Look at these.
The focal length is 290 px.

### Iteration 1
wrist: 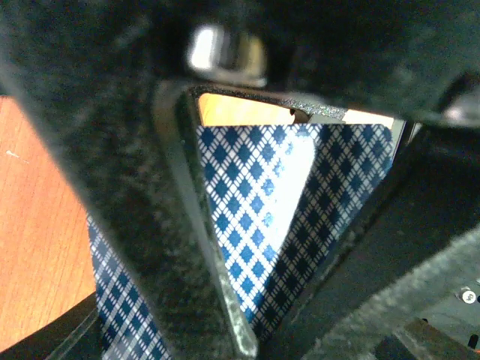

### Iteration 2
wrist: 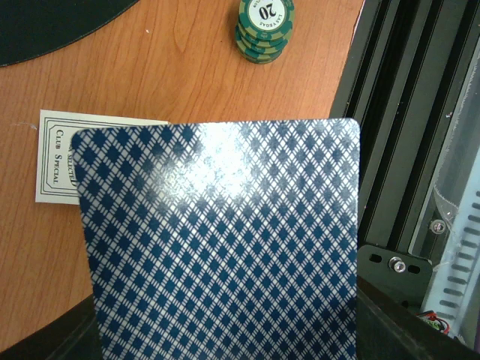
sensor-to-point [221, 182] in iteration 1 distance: 5.8 cm
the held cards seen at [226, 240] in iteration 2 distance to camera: 6.5 cm
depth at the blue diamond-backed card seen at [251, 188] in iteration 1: 5.8 cm
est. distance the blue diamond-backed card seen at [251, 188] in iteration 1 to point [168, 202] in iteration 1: 2.4 cm
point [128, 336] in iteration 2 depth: 6.5 cm
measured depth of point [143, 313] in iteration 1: 6.1 cm
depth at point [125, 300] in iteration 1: 6.2 cm
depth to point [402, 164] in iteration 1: 4.4 cm
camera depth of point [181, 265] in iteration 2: 6.4 cm
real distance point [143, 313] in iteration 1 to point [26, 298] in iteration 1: 23.2 cm
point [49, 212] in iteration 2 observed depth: 22.3 cm
